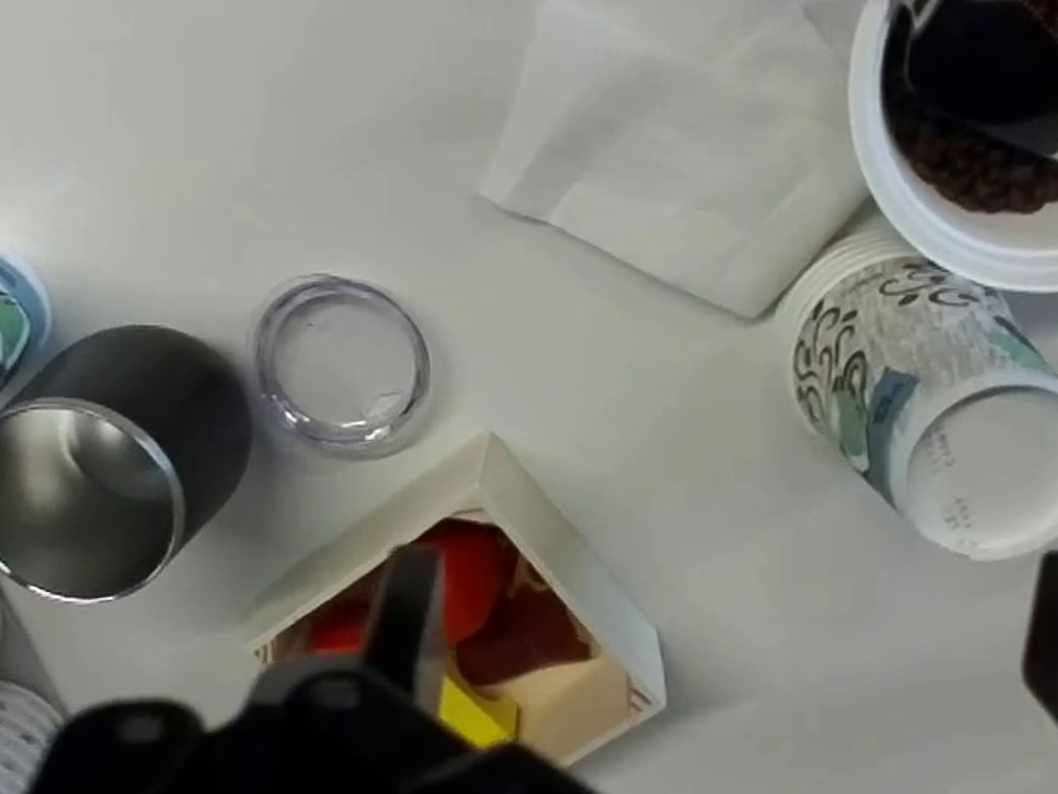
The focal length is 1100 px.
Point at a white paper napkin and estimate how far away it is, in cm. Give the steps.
Pixel: (680, 160)
Edge pixels: (528, 55), (860, 202)
Size in the image = √((860 − 528)² + (202 − 55)²) = 363 px
Real size ≈ 14.2 cm
Depth = focal length × real size ÷ size in the image = 1100 × 14.2 ÷ 363 = 43.0 cm
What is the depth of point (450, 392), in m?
0.484
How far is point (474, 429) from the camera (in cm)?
49.1
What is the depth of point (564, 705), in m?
0.521
